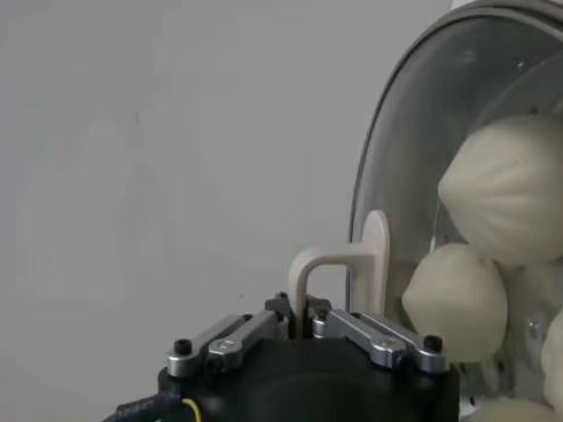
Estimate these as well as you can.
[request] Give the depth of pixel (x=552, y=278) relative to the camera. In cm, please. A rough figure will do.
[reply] 20 centimeters
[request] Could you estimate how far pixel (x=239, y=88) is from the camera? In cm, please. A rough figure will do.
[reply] 47 centimeters
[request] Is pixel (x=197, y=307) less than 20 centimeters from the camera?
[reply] no
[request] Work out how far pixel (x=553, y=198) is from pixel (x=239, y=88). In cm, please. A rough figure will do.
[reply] 38 centimeters
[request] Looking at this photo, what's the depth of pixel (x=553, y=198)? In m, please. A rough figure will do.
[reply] 0.17 meters
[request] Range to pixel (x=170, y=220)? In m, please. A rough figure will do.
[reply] 0.48 meters
